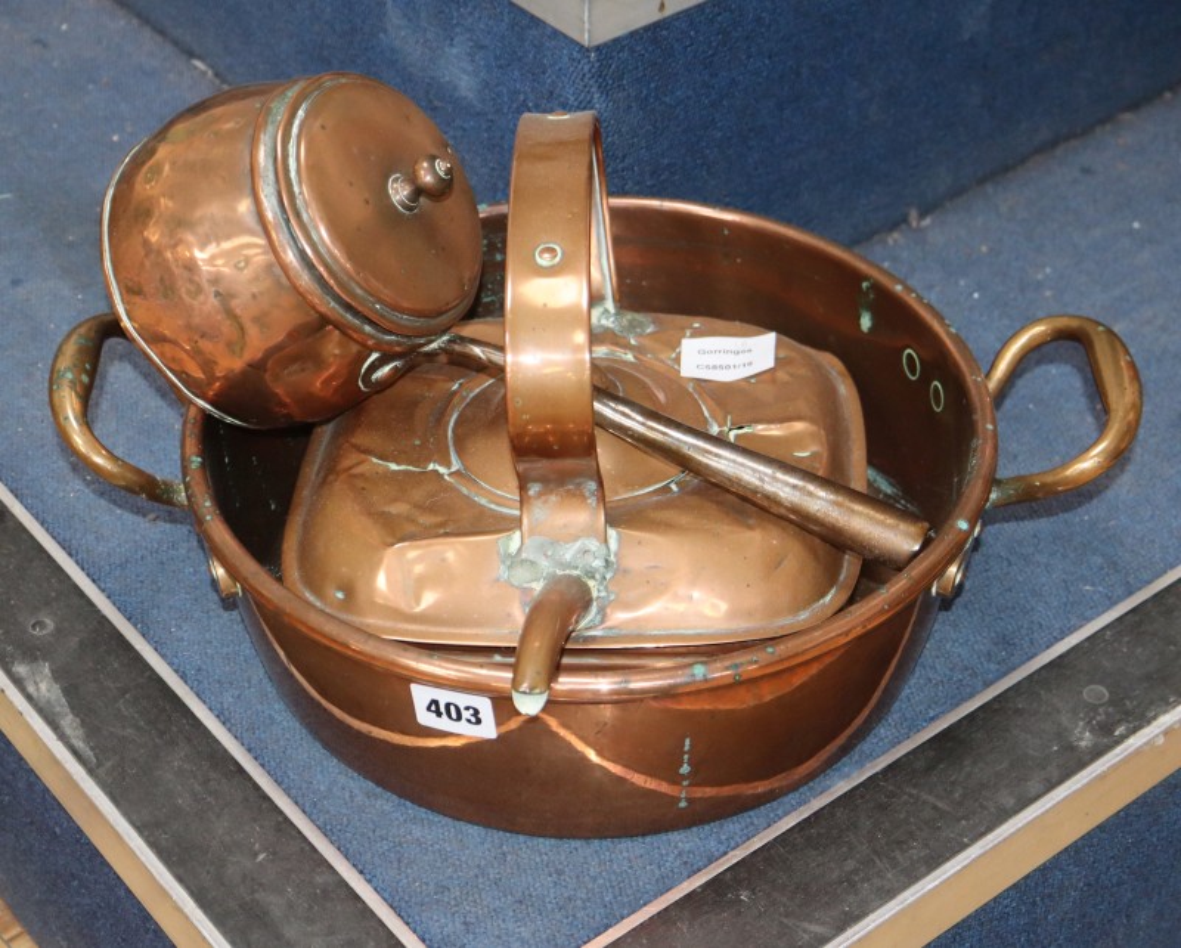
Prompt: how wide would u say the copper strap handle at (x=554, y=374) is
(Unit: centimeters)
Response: Width-wise, the copper strap handle at (x=554, y=374) comes in at 3.3 cm.

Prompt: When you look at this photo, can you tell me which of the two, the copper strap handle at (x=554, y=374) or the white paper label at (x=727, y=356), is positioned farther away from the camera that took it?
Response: Between the copper strap handle at (x=554, y=374) and the white paper label at (x=727, y=356), the greater distance from the camera belongs to the white paper label.

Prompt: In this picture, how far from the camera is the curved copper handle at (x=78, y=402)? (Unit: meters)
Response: From the lens, the curved copper handle at (x=78, y=402) is about 1.056 m away.

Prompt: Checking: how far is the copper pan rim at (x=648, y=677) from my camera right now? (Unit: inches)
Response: Relative to the camera, the copper pan rim at (x=648, y=677) sits at a depth of 36.3 in.

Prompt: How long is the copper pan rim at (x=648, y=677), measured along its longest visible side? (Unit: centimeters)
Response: At full length, the copper pan rim at (x=648, y=677) measures close to 30.5 cm.

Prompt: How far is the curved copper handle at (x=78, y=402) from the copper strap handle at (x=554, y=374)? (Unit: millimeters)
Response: The vector from the curved copper handle at (x=78, y=402) to the copper strap handle at (x=554, y=374) has a length of 277 mm.

